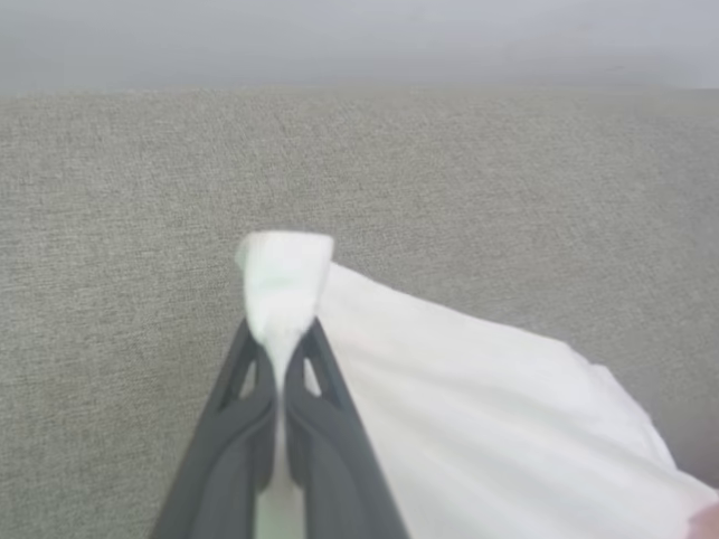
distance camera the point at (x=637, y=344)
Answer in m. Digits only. 0.298
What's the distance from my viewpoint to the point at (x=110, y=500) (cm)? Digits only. 17.6
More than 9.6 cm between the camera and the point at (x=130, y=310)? yes
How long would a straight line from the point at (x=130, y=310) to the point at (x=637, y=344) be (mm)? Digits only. 251
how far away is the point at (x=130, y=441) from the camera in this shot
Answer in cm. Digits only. 18.7
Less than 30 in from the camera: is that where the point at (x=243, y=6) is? yes
